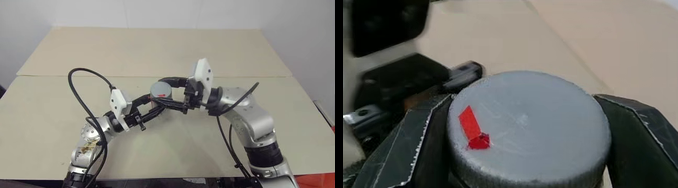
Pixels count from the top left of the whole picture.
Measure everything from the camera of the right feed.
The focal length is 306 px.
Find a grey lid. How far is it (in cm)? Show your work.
Position in the image: (526, 130)
Edges: (449, 139), (610, 139)
Size in the image = 610 - 449 = 161 px
Real size: about 4.3 cm
Distance = focal length * real size / size in the image = 306 * 4.3 / 161 = 8.2 cm
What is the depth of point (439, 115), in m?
0.082
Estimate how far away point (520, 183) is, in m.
0.071
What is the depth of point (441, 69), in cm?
16.6
